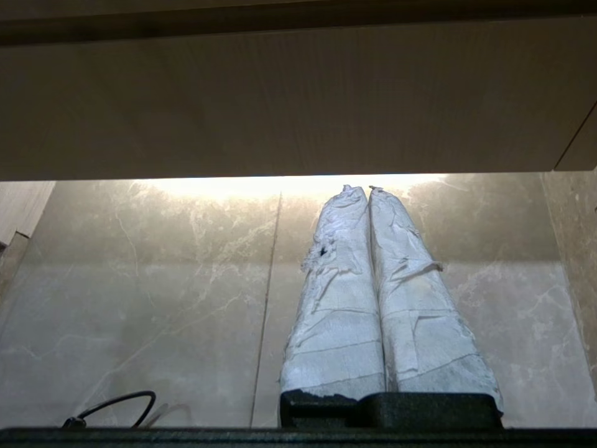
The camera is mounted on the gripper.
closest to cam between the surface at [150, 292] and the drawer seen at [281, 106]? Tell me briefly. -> The drawer seen at [281, 106] is closer.
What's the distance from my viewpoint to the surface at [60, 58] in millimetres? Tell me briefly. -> Depth: 524 mm.
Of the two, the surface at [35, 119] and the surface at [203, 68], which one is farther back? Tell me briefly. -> The more distant is the surface at [35, 119].
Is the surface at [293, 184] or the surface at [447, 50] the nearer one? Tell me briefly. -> The surface at [447, 50] is closer.
